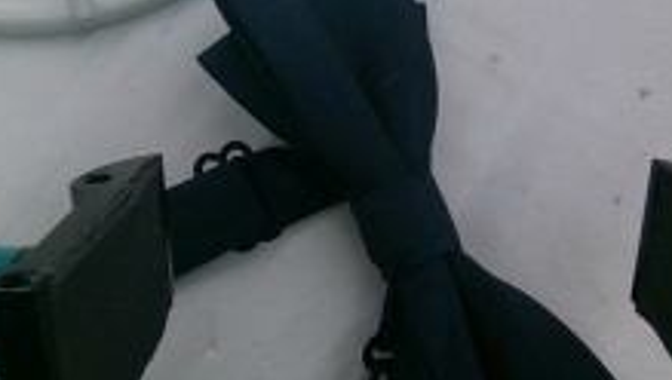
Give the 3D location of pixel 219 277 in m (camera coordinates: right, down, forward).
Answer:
(-0.025, 0.018, 0.142)

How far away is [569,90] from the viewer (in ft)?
0.502

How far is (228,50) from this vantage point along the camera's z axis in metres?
0.131

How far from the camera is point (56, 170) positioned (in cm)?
14.7

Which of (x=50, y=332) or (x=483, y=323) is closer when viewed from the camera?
(x=50, y=332)

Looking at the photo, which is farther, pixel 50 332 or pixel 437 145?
pixel 437 145

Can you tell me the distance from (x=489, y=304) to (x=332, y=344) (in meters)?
0.035

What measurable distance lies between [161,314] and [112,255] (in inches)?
0.75

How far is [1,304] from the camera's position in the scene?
64 millimetres

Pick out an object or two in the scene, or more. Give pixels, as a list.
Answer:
- navy bow tie (409,243)

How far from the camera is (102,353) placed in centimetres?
7.5

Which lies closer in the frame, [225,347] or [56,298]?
[56,298]

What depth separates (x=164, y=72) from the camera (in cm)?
15.2

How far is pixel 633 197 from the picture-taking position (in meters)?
0.148

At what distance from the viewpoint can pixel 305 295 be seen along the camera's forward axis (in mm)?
142

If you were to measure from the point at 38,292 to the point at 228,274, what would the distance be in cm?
7.9

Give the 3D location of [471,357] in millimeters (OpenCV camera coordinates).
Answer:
(24, 29, 119)

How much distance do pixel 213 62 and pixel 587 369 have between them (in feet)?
0.308
